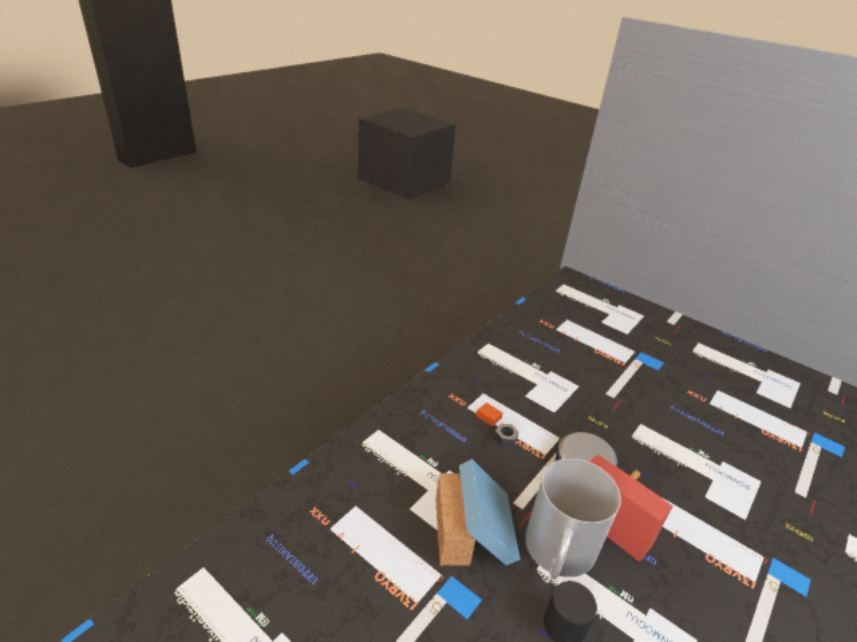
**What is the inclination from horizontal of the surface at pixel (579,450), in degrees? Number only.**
0

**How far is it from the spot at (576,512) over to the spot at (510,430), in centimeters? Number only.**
16.5

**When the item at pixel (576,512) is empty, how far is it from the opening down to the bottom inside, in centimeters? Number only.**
10.7

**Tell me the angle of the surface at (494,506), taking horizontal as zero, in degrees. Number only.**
51

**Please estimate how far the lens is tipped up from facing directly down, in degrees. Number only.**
54

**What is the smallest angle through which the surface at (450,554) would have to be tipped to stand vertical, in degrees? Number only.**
0

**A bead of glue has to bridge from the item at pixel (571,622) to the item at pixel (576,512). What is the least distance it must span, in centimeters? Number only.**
0.9

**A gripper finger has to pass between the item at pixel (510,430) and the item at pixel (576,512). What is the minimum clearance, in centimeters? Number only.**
12.2

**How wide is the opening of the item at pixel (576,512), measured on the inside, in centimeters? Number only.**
9.1

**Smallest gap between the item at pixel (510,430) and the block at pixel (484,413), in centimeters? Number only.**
1.3

